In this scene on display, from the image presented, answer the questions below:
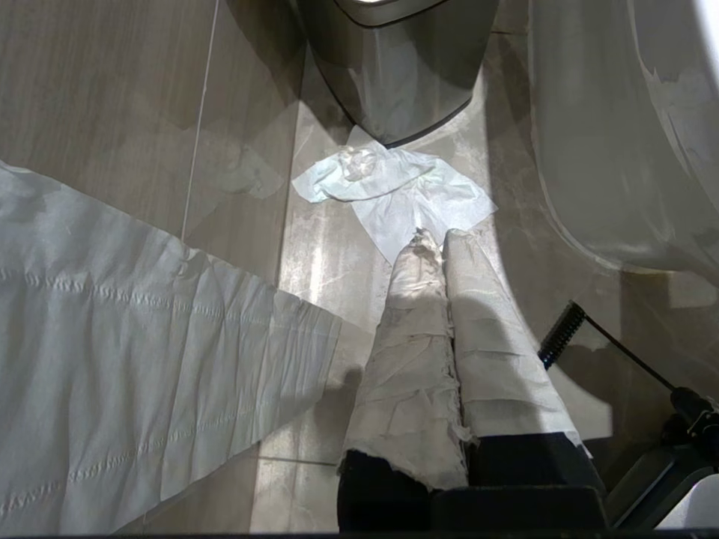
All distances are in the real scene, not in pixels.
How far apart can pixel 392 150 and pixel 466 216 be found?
136mm

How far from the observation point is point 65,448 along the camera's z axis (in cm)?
13.7

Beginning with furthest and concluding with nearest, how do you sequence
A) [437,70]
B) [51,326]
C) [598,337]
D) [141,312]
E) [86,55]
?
[598,337], [437,70], [86,55], [141,312], [51,326]

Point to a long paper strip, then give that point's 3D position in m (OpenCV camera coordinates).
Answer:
(63, 337), at (-0.078, 0.018, 0.132)

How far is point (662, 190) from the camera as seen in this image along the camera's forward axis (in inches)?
14.70

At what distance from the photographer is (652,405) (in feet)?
1.94

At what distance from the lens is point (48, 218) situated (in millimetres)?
120

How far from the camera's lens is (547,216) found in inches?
25.31

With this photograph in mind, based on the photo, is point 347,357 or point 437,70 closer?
point 437,70

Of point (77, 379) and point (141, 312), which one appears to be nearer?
point (77, 379)

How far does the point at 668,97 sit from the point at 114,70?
1.093 ft

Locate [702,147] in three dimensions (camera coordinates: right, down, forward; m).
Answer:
(0.193, -0.069, 0.260)

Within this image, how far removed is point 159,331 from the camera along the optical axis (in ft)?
0.59

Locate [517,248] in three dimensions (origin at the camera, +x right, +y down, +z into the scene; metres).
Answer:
(0.213, -0.028, 0.640)

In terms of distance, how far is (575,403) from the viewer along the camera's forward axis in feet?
1.97

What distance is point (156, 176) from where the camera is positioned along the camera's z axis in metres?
0.36

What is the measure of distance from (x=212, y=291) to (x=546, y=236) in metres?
0.53

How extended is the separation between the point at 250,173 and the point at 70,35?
0.924 feet
